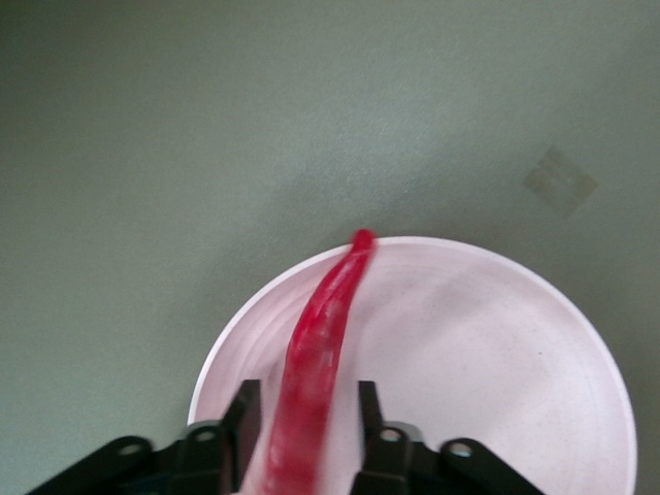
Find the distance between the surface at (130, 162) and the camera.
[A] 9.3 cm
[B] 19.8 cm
B
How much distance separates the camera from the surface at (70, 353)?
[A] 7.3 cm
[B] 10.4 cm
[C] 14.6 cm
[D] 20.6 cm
D
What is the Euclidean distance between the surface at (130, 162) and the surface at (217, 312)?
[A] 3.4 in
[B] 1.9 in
A
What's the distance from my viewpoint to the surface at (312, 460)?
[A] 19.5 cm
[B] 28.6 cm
A
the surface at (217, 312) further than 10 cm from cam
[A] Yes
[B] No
A
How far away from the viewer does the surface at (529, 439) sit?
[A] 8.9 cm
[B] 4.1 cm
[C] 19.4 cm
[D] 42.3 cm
C
